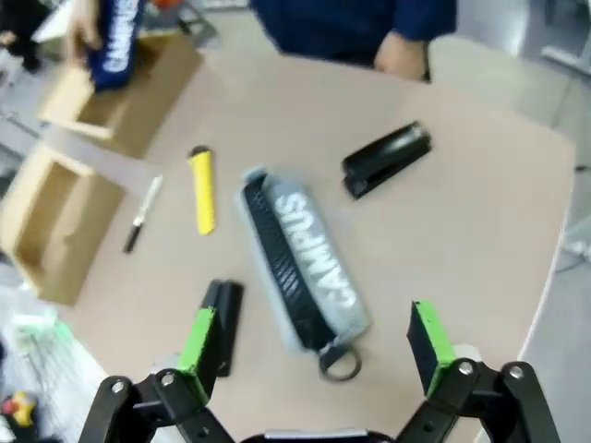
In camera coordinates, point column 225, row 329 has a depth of 39 cm.
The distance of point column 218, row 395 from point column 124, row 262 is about 27 cm.
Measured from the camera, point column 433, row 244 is 36 cm away.
